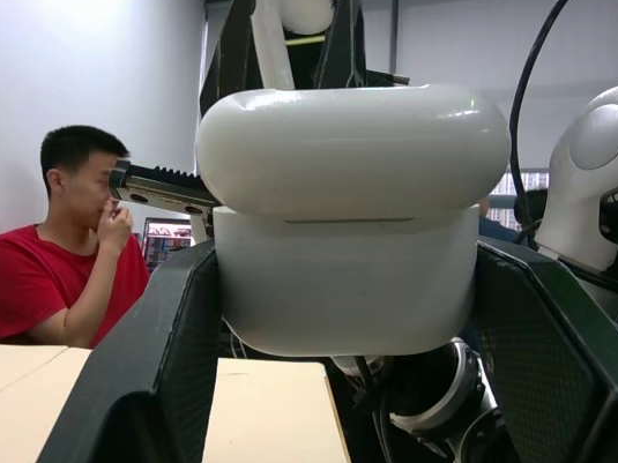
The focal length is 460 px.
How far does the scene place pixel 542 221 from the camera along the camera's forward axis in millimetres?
306

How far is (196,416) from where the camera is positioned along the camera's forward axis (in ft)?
0.238

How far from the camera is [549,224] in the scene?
0.953ft

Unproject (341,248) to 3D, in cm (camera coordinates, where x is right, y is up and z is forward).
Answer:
(0.6, -0.3, 8.5)

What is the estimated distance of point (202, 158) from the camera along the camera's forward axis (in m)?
0.079

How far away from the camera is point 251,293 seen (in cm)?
8.9

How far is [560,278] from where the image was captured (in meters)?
0.075

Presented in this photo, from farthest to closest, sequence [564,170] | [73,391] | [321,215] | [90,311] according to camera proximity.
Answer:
[90,311], [564,170], [321,215], [73,391]

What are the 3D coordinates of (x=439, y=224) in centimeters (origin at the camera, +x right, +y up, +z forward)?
(2.4, 0.1, 8.4)

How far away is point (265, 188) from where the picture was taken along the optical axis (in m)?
0.076

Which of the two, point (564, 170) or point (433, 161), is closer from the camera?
point (433, 161)

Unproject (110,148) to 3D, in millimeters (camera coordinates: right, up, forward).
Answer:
(-439, 183, 986)

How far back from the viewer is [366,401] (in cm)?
25.5

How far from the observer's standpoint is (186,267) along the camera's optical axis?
0.083 m

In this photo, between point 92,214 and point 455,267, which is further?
point 92,214

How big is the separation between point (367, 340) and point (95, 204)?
1004 millimetres

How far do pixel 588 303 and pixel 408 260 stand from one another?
2.9 cm

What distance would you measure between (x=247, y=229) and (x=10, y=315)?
1.018 meters

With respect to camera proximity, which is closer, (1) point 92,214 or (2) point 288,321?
(2) point 288,321

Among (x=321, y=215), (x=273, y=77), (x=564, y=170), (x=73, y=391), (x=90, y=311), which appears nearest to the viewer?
(x=73, y=391)

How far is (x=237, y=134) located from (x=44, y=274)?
101.0 centimetres
